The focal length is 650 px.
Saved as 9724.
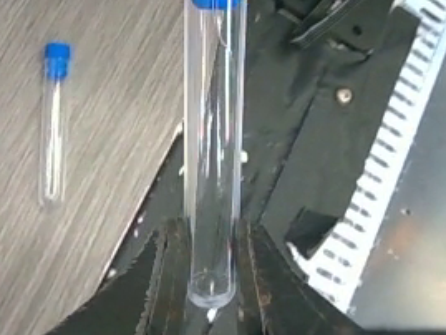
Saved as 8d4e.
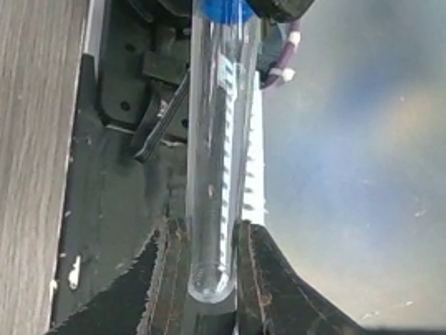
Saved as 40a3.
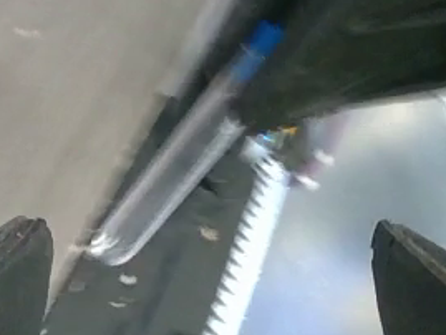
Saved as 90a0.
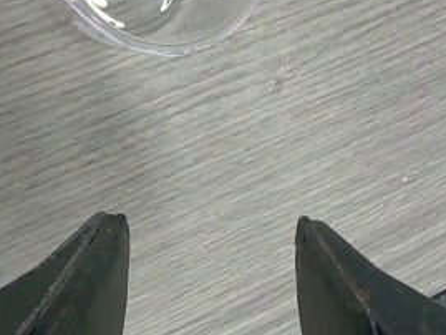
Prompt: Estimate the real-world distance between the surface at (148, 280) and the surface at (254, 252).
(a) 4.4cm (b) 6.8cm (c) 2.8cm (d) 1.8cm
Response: a

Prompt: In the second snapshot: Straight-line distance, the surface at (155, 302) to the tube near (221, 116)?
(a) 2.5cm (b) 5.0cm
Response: b

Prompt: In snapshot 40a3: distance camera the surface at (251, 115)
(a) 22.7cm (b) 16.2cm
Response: b

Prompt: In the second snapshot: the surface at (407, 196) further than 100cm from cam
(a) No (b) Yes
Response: a

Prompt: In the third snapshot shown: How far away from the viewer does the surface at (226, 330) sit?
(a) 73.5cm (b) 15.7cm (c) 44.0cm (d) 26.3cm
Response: c

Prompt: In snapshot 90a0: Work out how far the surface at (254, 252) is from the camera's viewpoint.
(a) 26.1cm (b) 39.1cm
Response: a

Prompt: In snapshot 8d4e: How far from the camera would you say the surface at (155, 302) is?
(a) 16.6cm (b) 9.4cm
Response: b

